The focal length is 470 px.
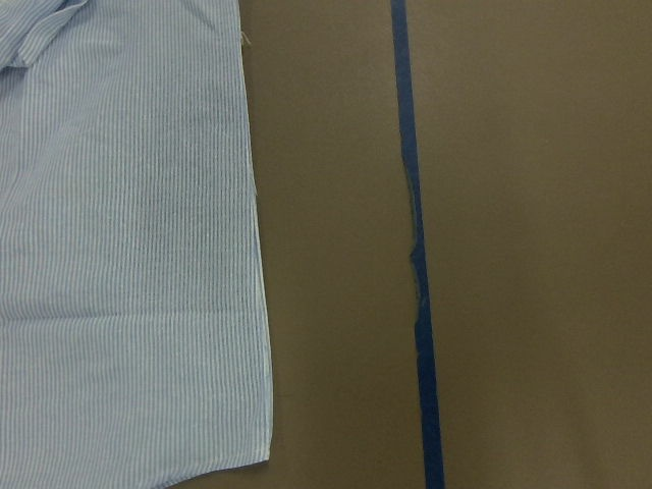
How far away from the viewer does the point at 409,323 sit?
270 millimetres

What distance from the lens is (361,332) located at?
0.27 meters

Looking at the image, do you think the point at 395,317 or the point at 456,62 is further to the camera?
the point at 456,62

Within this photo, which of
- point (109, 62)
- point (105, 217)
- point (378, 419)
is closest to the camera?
point (378, 419)

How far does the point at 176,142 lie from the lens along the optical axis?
30.0 cm

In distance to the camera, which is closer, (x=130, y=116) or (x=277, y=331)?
(x=277, y=331)

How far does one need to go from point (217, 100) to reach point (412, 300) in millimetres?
178

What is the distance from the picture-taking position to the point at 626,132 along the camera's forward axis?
291 millimetres

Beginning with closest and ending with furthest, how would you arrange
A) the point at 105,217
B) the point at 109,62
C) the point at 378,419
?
1. the point at 378,419
2. the point at 105,217
3. the point at 109,62

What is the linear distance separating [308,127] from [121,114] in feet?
0.39

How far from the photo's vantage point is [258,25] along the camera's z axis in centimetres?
32.1

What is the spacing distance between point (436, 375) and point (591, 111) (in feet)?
0.63

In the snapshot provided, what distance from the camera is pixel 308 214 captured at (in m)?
0.29

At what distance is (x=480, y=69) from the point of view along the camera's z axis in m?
0.31

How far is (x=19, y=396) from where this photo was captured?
0.27 meters

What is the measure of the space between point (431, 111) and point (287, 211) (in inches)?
4.40

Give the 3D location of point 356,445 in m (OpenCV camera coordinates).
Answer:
(0.016, 0.110, 0.256)

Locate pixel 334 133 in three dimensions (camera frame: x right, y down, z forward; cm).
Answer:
(0.5, -6.9, 30.0)

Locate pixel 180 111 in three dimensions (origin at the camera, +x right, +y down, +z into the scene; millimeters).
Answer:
(-95, -85, 305)

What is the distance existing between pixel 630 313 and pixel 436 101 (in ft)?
0.56

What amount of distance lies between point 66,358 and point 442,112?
0.887 ft

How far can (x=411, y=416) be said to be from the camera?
10.16 inches

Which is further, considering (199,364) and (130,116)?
(130,116)
